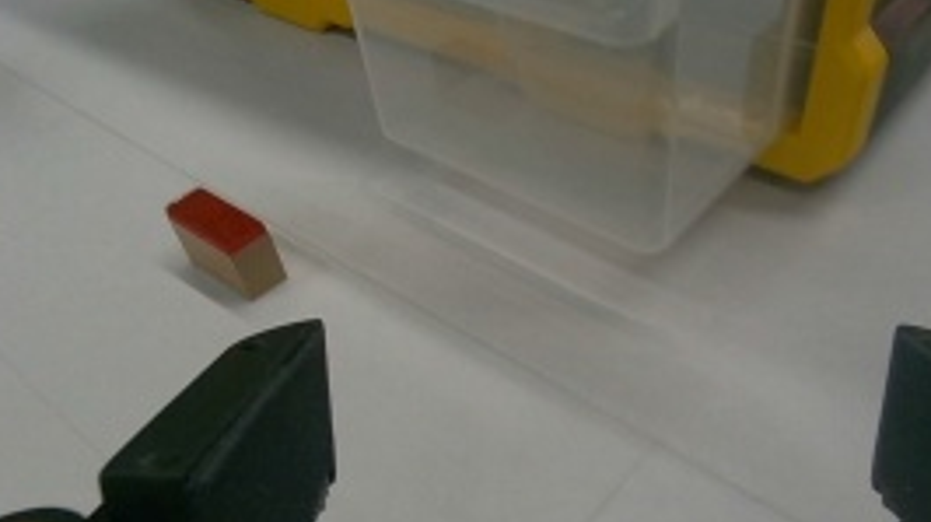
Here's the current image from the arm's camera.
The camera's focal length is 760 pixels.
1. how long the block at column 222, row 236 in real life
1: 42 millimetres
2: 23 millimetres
1
